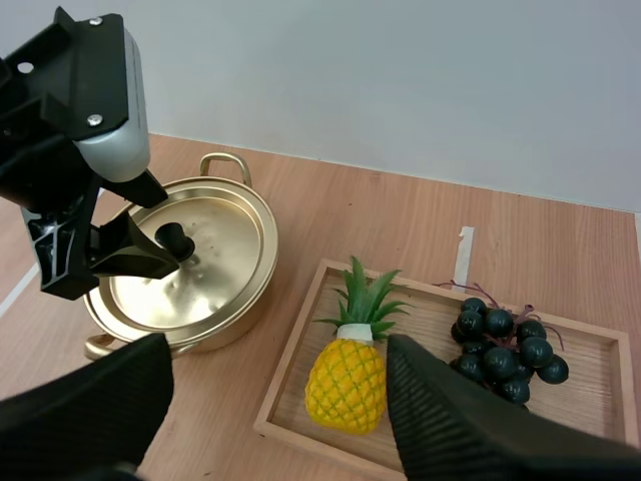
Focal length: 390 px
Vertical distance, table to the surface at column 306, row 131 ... 4 cm
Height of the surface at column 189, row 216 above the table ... 7 cm
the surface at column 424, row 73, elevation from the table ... 13 cm
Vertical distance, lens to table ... 34 cm
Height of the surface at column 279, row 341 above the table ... 0 cm
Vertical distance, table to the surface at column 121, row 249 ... 16 cm
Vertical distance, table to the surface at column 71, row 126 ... 23 cm
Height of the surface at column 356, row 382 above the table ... 7 cm
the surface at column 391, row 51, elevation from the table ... 15 cm
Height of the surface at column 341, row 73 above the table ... 12 cm
